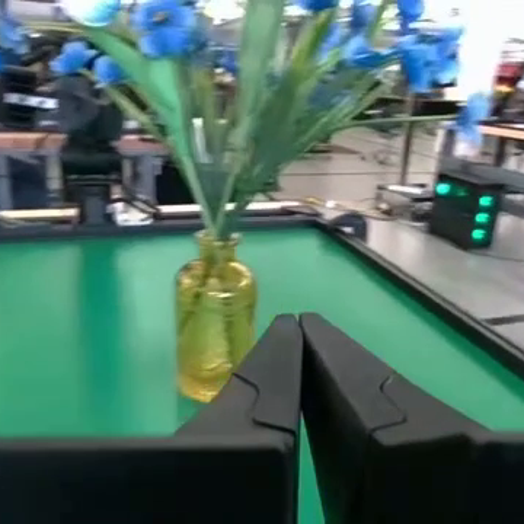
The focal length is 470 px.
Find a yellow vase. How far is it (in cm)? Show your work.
Pixel: (214, 283)
Edges: (176, 316), (253, 316)
Size in the image = 253 - 176 = 77 px
Actual size ≈ 5.8 cm
Distance from the camera = focal length × actual size / size in the image = 470 × 5.8 / 77 = 35.4 cm
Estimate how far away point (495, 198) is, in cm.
330.4
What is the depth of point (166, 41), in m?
0.30
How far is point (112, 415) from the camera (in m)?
0.34
